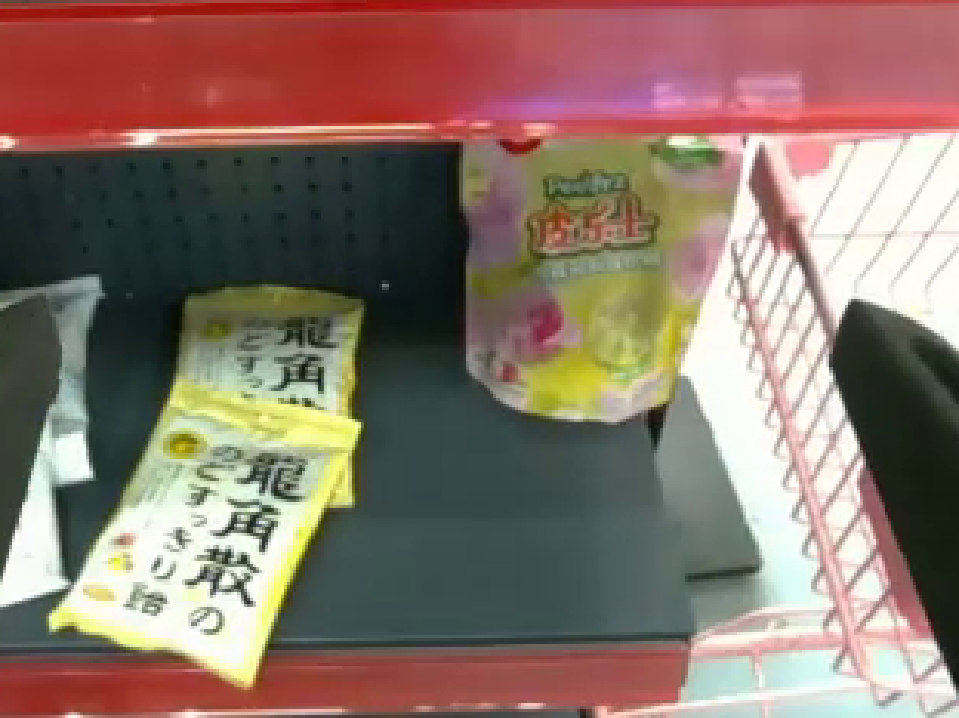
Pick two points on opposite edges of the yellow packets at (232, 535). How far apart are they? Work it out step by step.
Real size ≈ 12.4 cm
Edges: (123, 489), (296, 563)
Size in the image = √((296 − 123)² + (563 − 489)²) = 188 px
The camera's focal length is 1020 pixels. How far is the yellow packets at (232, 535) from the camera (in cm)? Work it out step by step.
Depth = focal length × real size ÷ size in the image = 1020 × 12.4 ÷ 188 = 67.3 cm
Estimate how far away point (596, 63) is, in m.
0.29
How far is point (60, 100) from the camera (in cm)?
29.7
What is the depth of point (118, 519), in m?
0.64
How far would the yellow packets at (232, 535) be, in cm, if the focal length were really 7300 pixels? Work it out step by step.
Depth = focal length × real size ÷ size in the image = 7300 × 12.4 ÷ 188 = 481.5 cm
